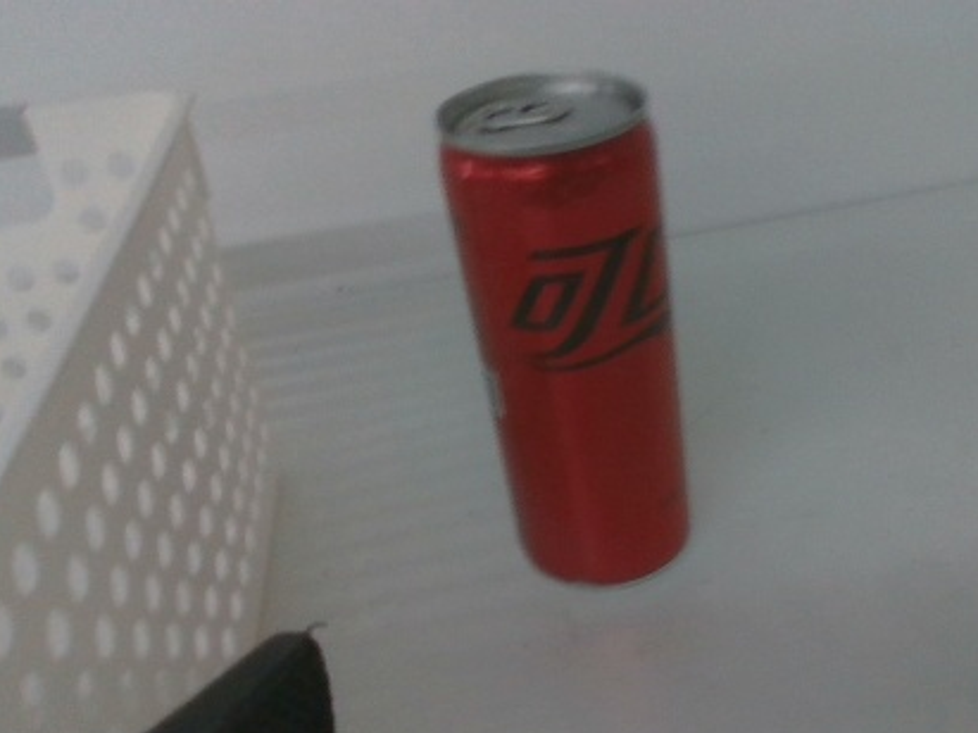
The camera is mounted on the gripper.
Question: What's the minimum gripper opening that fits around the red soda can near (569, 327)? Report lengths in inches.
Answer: 2.0 inches

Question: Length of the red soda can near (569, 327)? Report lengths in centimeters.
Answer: 14.8 centimeters

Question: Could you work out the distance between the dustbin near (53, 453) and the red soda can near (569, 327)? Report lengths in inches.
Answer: 4.8 inches

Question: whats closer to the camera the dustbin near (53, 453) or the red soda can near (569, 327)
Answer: the dustbin

